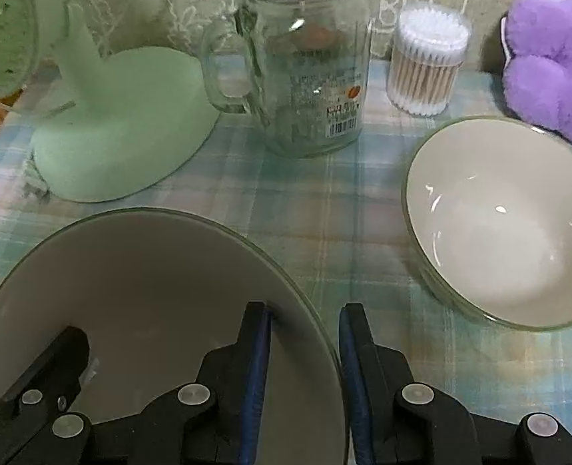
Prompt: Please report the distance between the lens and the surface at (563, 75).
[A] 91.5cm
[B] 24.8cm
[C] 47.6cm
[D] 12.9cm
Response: B

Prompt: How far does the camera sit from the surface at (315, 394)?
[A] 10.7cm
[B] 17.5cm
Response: A

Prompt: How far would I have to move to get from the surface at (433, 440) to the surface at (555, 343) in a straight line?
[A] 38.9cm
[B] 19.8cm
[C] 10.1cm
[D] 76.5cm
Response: B

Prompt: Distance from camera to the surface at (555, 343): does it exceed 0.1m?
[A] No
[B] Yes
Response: B

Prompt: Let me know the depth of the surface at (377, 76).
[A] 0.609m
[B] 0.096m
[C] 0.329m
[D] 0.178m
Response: C

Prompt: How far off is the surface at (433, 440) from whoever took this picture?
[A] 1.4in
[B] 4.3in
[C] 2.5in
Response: C

